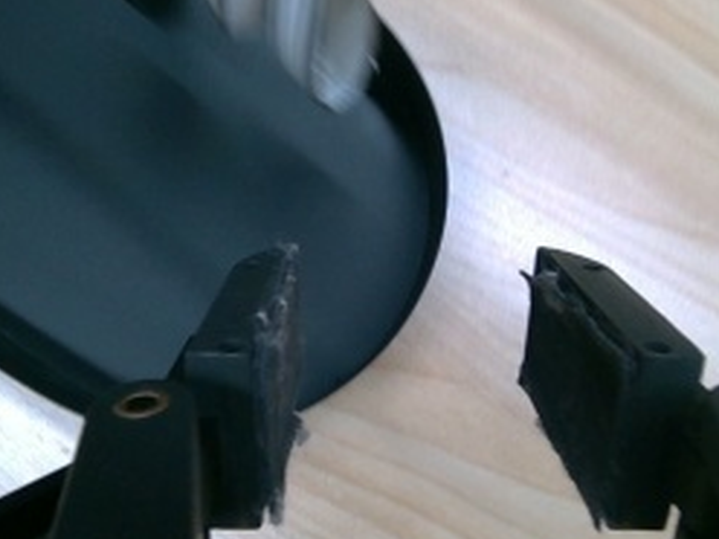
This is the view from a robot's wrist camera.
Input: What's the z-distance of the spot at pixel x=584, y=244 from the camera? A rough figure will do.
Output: Roughly 0.22 meters
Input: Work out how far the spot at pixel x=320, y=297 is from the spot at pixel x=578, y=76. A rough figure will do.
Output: Roughly 0.13 meters
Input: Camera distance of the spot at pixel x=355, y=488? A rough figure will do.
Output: Roughly 0.21 meters
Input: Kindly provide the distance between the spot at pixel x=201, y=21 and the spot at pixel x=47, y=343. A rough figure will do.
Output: Roughly 0.12 meters
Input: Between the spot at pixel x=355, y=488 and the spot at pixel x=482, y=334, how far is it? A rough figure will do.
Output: Roughly 0.07 meters
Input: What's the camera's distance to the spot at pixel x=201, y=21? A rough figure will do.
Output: Roughly 0.22 meters
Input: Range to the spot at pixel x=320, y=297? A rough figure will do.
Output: Roughly 0.21 meters
